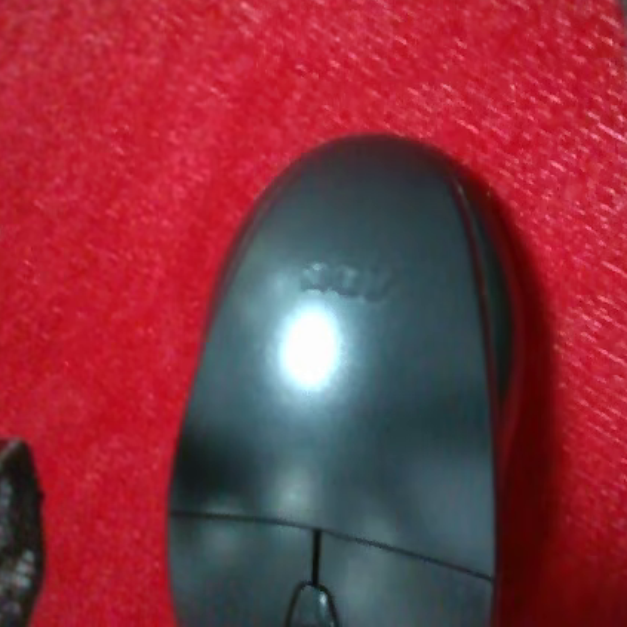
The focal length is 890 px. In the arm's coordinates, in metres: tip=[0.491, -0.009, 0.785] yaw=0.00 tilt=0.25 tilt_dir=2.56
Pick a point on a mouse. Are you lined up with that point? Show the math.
Mouse: pixel (349, 390)
Spot straight below the gripper: (398, 452)
Error right in the image: about -0.008 m
Error up in the image: about 0.009 m
Image right, in the arm's axes = (cos(yaw), sin(yaw)) = (cos(0.00), sin(0.00)) = (1.000, 0.000)
Image up, in the arm's axes = (-sin(yaw), cos(yaw)) = (0.000, 1.000)
Move = error right * image right + error up * image up = -0.008 * (1.000, 0.000) + 0.009 * (0.000, 1.000) = (-0.008, 0.009) m
Target = tip + move = (0.491, -0.009) + (-0.008, 0.009) = (0.483, 0.000) m
Distance to move = sqrt((-0.008)^2 + 0.009^2) = 0.012 m
Lined up (within 0.02 m)? 0.012 < 0.02, so yes
